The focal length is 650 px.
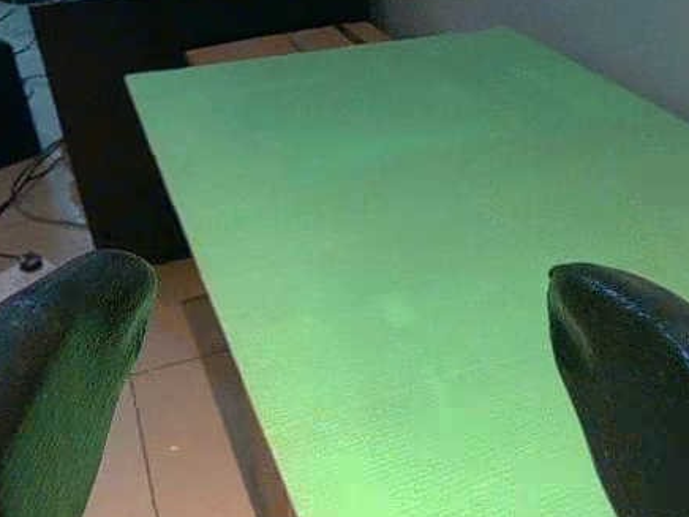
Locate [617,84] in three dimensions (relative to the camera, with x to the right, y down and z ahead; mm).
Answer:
(270, -173, 653)

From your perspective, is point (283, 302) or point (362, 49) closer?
point (283, 302)

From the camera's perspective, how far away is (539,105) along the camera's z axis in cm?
59.9

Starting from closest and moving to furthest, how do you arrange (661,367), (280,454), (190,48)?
1. (661,367)
2. (280,454)
3. (190,48)

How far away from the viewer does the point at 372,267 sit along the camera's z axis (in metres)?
0.406

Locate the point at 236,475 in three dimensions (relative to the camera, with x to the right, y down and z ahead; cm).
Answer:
(-14.6, 29.0, 86.1)

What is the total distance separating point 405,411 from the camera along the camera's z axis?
32.5 centimetres

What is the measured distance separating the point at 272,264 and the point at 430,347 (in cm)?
11.0

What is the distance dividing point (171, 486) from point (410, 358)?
60.7 centimetres

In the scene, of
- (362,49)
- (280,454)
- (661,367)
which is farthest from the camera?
(362,49)

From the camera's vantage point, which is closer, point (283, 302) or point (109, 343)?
point (109, 343)

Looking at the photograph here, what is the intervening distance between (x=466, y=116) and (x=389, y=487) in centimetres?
37.4

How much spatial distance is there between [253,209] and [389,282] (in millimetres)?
112

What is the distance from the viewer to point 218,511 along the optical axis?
82.3 centimetres

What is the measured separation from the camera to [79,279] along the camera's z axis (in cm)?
8.1

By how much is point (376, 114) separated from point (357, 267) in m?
0.210

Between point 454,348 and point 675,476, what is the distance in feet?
0.943

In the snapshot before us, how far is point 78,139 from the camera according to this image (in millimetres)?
924

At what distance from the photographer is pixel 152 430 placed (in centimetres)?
89.5

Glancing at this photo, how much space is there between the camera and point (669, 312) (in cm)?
8.1

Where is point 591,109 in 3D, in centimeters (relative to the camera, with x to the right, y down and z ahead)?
(22.3, -13.5, 59.5)

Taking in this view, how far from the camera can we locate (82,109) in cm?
90.0

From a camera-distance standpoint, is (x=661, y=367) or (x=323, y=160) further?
(x=323, y=160)
